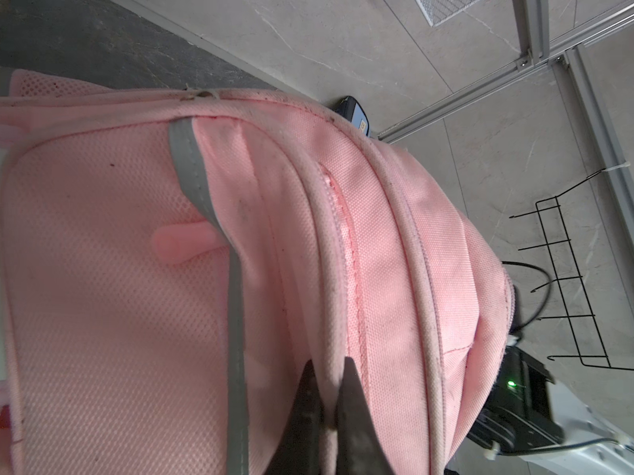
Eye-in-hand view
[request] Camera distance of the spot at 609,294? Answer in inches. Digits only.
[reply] 20.7
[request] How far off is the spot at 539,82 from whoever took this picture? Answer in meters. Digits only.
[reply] 0.594
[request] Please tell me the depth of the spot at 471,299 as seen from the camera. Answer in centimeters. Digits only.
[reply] 16.6
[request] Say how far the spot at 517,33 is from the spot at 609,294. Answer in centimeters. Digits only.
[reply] 54.7
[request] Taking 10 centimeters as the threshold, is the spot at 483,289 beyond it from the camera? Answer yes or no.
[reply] yes
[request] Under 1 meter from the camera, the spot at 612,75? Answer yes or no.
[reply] yes
